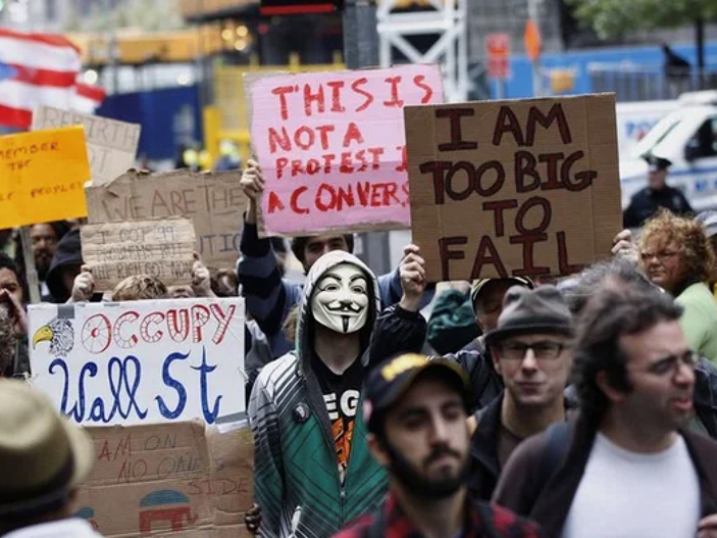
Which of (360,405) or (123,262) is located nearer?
(360,405)

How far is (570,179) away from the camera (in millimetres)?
12843

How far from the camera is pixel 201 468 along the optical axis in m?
12.3

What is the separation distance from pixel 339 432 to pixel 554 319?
2508 millimetres

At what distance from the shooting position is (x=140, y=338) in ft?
43.8

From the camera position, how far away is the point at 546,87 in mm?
79947

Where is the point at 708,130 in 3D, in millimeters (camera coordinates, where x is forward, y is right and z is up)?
(44362, 4231, 1678)

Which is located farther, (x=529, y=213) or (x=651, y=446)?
(x=529, y=213)

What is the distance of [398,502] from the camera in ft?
25.8

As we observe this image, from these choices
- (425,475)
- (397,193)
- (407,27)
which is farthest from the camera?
(407,27)

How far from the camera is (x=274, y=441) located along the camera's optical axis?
12103 mm

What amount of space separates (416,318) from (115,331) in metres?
1.74

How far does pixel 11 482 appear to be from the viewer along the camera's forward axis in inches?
295

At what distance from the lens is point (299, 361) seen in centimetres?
1212

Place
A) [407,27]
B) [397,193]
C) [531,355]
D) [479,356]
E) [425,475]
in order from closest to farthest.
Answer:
[425,475] < [531,355] < [479,356] < [397,193] < [407,27]

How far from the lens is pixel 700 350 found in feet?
46.8

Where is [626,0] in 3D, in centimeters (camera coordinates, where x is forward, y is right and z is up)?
(7555, 553, 553)

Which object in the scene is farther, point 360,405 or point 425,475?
point 360,405

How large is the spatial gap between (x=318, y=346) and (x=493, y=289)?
0.74 metres

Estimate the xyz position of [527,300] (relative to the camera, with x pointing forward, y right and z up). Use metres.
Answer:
(9.60, 0.44, -0.08)

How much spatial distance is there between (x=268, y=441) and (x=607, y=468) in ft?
13.1

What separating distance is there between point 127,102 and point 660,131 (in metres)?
29.6

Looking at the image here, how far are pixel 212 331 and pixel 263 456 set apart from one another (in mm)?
1190
